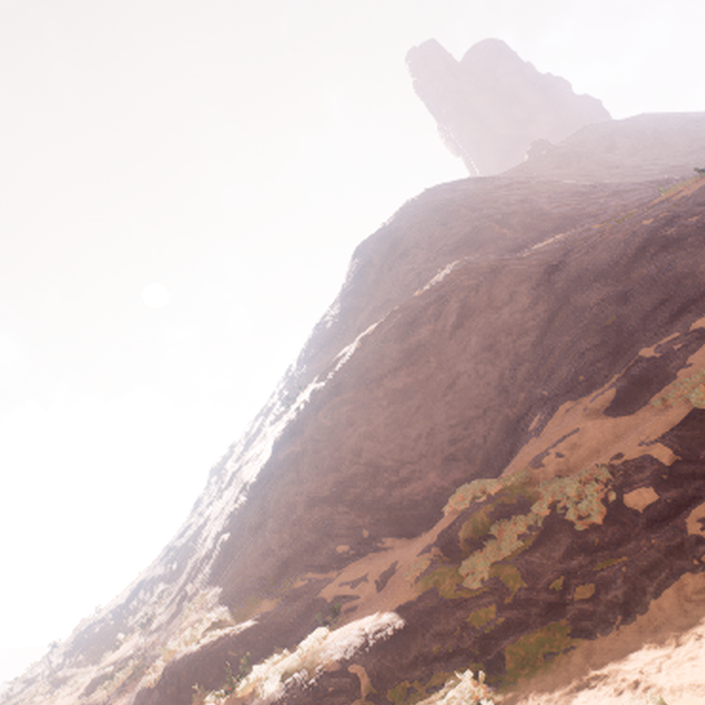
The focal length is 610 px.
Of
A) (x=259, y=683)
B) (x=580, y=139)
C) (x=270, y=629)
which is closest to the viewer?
(x=259, y=683)

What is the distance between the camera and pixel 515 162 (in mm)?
82742

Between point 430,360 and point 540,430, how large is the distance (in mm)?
5840

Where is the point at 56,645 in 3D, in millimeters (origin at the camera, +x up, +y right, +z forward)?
(-17301, -17510, 33708)

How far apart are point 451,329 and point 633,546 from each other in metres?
12.3

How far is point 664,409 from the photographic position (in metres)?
11.4

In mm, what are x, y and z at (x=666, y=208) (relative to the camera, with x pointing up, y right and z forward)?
(3969, 8672, 18003)

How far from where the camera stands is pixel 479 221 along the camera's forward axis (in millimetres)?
34721

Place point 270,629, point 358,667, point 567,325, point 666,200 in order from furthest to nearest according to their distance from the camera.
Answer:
point 666,200, point 567,325, point 270,629, point 358,667

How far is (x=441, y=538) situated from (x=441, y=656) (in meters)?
3.07

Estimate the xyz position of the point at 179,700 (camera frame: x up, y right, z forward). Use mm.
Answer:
(-8638, -4302, 14343)

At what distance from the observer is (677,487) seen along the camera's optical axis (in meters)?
9.29

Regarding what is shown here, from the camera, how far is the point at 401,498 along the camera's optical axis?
17.5 meters

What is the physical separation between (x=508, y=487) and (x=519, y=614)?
3359 mm

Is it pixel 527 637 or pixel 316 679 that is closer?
pixel 527 637

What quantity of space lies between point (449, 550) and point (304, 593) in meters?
4.79

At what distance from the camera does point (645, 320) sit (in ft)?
48.8

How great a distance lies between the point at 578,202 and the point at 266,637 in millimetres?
26621

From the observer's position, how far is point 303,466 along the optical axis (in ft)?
66.7

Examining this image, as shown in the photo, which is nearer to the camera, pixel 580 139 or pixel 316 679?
pixel 316 679

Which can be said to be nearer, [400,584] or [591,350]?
[400,584]

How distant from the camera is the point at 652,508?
927cm

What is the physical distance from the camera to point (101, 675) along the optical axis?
73.6 feet
